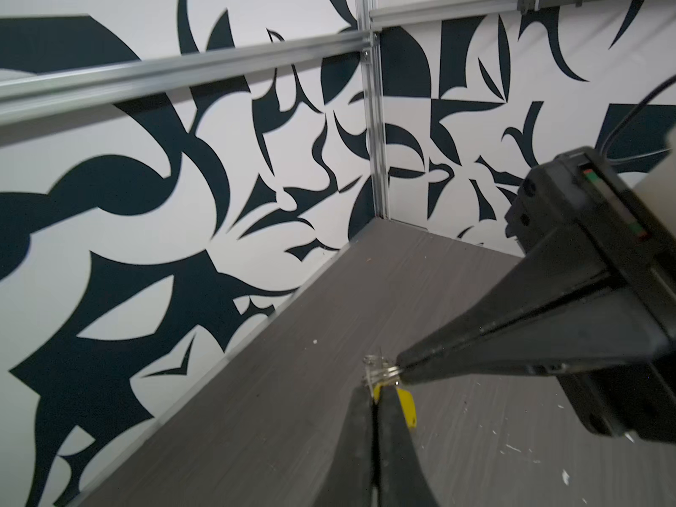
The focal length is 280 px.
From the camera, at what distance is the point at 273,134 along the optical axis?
0.528m

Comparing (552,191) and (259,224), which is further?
(259,224)

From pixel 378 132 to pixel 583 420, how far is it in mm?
717

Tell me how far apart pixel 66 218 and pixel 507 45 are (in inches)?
27.87

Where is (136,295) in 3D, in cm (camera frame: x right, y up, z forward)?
(-27.6, -5.3, 43.3)

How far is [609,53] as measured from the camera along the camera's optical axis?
1.293ft

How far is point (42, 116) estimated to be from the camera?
0.321 metres

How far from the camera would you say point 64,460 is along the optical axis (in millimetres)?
420

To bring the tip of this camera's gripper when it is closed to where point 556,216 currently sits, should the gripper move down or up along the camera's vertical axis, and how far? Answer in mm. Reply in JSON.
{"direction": "up", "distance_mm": 61}

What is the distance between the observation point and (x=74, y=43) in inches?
12.50

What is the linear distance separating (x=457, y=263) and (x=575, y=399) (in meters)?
0.524

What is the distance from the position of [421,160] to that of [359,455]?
725 millimetres

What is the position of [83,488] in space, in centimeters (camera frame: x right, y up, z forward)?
(-34.1, -29.6, 44.3)

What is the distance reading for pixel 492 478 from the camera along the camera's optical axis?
0.328 metres

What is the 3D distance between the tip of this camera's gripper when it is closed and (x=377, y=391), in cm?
0.5

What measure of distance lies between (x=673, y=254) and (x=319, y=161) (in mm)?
603

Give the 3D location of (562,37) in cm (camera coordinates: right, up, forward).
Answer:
(38.0, 34.2, 42.2)

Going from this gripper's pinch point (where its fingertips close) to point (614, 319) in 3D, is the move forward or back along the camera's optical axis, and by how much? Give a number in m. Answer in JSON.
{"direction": "back", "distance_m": 0.017}

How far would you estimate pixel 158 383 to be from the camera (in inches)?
19.10

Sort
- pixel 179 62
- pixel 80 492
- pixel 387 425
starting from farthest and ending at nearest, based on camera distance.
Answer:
pixel 80 492, pixel 179 62, pixel 387 425

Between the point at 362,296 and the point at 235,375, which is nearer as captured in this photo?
the point at 235,375

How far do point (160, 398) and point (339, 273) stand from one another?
0.372 m

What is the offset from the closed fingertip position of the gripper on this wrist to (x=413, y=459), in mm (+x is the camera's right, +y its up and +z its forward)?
(7, 3, -31)

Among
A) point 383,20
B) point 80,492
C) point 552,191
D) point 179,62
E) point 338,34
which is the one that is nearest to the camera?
point 552,191

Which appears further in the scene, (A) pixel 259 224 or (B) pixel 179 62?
(A) pixel 259 224

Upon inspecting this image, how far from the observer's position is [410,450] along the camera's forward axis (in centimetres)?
6.7

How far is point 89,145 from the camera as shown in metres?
0.354
